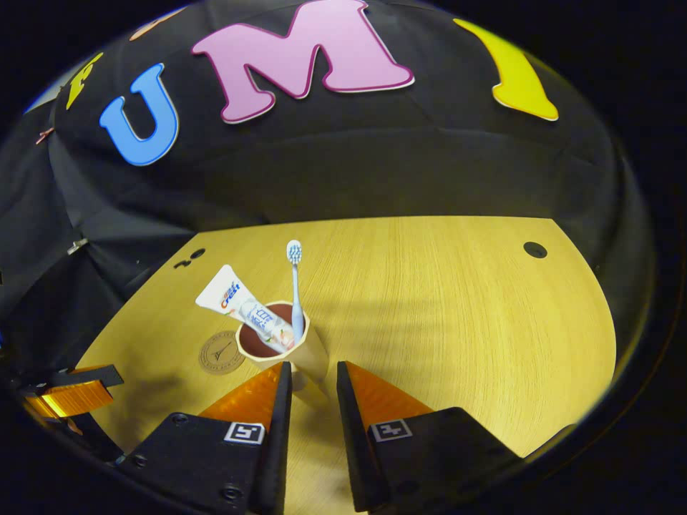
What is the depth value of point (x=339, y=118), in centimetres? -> ~32.9 centimetres
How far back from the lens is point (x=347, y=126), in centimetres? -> ~34.1 centimetres
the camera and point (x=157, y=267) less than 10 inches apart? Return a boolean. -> false
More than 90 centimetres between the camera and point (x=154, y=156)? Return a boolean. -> false
